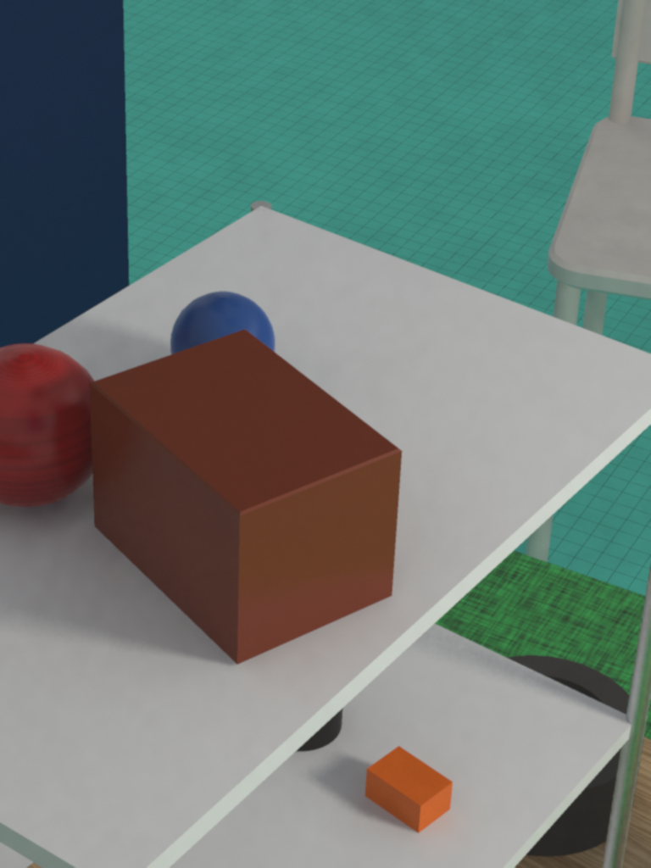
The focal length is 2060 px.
Which is nearer to us in this shot, the ball at (42, 425) or the block at (408, 789)?
That's the ball.
Which is nearer to us in this shot, the box at (244, 492) or the spot at (571, 821)?
That's the box at (244, 492).
Which is nearer to us in this shot, the spot at (531, 677) or the spot at (570, 850)?
That's the spot at (531, 677).
Which is nearer to us in this shot, the spot at (95, 694) or the spot at (574, 684)?
That's the spot at (95, 694).
Which is nearer to us in this shot, the spot at (566, 814) or the spot at (446, 198)?
That's the spot at (566, 814).
What distance is there between the spot at (566, 814) and the block at (408, 789)?
0.264 metres
How far is the box at (244, 492) from the ball at (42, 425)?
It's about 0.091 metres.
